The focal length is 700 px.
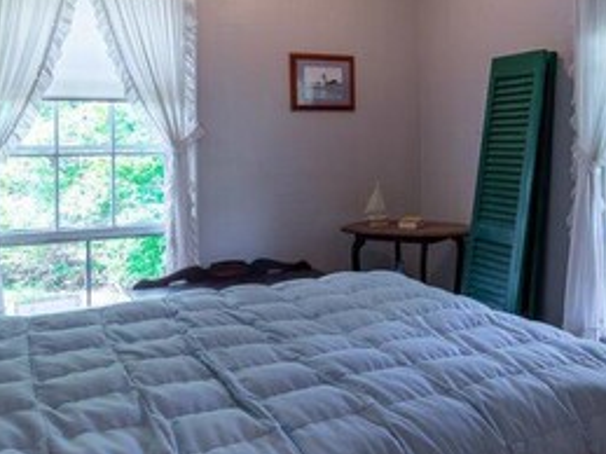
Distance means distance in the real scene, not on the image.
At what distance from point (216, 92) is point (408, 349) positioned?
8.82 feet

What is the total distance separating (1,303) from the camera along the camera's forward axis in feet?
12.5

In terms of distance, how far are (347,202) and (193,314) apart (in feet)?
7.88

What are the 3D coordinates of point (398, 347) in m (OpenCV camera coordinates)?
(0.26, 0.30, 1.82)

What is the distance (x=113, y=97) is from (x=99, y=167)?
15.5 inches

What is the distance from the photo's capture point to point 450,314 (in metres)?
2.10

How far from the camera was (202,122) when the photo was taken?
4114 mm

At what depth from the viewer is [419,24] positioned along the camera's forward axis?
4527mm

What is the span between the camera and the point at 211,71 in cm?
410

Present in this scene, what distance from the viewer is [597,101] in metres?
3.01

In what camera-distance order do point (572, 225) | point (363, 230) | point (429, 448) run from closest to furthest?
1. point (429, 448)
2. point (572, 225)
3. point (363, 230)

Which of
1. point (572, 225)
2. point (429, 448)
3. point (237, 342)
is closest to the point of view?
point (429, 448)

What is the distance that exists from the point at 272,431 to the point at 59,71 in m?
3.01

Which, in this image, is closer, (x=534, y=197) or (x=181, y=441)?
(x=181, y=441)

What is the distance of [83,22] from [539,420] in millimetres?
3289

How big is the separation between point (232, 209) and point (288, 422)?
287 centimetres

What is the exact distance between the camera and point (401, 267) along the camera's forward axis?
4384mm

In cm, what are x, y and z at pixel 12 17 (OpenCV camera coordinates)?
(-144, -107, 367)

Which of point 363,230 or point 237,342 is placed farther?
point 363,230

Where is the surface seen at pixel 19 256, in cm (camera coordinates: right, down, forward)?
(-145, 13, 395)

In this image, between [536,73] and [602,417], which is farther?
[536,73]

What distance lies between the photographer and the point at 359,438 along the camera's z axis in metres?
1.36

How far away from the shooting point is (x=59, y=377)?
5.77 feet
